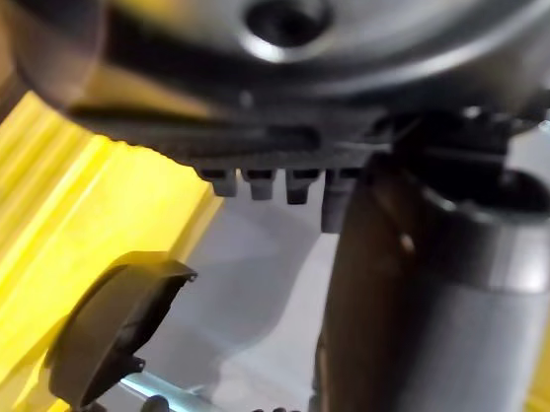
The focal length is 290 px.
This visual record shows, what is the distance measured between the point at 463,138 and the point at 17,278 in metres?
0.196

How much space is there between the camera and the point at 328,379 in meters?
0.064

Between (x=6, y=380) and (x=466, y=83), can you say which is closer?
(x=466, y=83)

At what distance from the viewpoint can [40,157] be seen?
14.8 centimetres

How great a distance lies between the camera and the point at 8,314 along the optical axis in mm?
153

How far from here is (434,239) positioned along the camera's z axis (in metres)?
0.042

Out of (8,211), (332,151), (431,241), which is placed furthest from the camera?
(8,211)

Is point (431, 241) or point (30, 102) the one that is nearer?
point (431, 241)

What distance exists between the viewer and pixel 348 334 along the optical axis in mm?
57

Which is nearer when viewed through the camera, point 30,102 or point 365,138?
point 365,138

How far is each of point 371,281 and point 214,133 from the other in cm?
4.1

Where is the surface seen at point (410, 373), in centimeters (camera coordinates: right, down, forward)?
(2.1, 2.6, 4.4)

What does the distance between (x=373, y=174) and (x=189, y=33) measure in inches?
1.50

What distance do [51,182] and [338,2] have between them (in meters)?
0.159

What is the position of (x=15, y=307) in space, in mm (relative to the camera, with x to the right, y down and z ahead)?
(-138, 54, 155)

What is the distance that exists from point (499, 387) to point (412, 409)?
0.043 feet

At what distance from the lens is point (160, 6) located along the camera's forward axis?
4.4cm

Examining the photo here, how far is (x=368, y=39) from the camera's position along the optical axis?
0.044m

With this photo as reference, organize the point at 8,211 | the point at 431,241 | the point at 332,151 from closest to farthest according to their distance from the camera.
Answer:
the point at 431,241 < the point at 332,151 < the point at 8,211

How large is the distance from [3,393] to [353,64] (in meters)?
0.279

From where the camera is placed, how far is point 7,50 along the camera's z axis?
18.6 cm

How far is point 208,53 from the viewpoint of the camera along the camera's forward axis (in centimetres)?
4.7

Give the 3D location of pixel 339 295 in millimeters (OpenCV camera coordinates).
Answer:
(14, 19, 61)
